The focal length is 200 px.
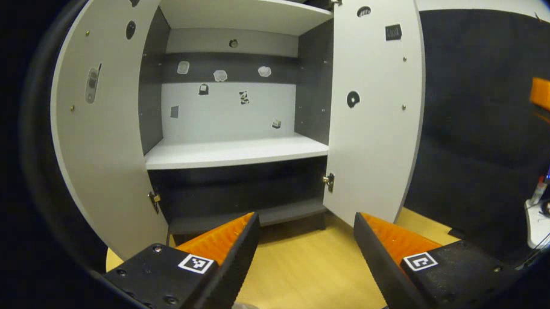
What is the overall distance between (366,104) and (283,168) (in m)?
0.469

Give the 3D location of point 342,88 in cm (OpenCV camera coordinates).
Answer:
(14.9, -16.7, 38.9)

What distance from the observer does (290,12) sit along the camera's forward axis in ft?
1.283

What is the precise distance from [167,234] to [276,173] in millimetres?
467

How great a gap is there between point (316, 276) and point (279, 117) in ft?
1.963

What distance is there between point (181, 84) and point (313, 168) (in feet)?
1.665

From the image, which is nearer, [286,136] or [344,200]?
[344,200]

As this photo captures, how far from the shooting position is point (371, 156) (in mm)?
331

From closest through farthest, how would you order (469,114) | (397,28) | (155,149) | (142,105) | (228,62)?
(397,28) < (142,105) < (155,149) < (228,62) < (469,114)

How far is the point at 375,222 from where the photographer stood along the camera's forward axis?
0.121 m

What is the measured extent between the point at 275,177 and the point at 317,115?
0.308 meters

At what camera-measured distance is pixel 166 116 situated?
54.2 cm

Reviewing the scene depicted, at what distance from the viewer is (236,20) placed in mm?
447

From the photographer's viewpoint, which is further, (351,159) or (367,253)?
(351,159)

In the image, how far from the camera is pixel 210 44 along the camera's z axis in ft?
1.677

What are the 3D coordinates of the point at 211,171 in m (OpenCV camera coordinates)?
(-0.219, 0.072, 0.645)

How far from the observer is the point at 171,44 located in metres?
0.465

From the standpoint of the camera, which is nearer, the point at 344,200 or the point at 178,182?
the point at 344,200

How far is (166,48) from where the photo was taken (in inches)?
18.14

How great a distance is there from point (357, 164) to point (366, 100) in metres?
0.149

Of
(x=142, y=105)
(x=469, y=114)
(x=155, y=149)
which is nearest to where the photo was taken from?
(x=142, y=105)

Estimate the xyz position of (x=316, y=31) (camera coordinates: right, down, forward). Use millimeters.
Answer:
(117, -434, 474)

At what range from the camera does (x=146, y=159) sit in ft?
1.211
